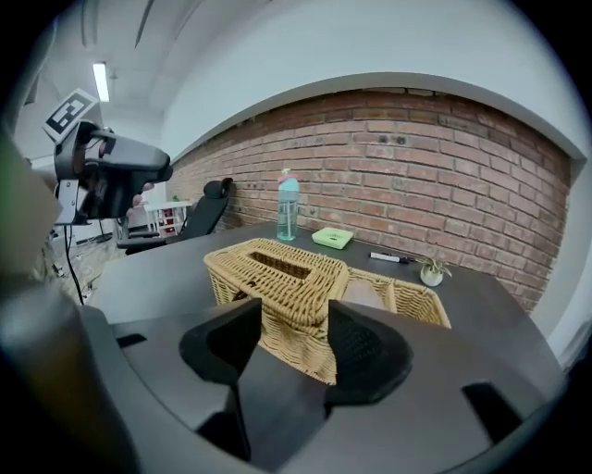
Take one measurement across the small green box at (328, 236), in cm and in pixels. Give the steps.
Real size ≈ 13.5 cm
Opposite edges: (313, 234), (347, 240)
Size in pixels = sqrt((347 - 313)^2 + (240 - 234)^2) = 35 px
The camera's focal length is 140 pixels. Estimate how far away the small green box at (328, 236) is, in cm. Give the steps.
Depth = focal length * real size / size in pixels = 140 * 13.5 / 35 = 54.0 cm
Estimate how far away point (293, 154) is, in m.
0.69
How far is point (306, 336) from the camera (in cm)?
10.5
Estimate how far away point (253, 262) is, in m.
0.19
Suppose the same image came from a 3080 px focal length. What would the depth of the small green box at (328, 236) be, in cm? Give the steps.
Depth = focal length * real size / size in pixels = 3080 * 13.5 / 35 = 1188.0 cm
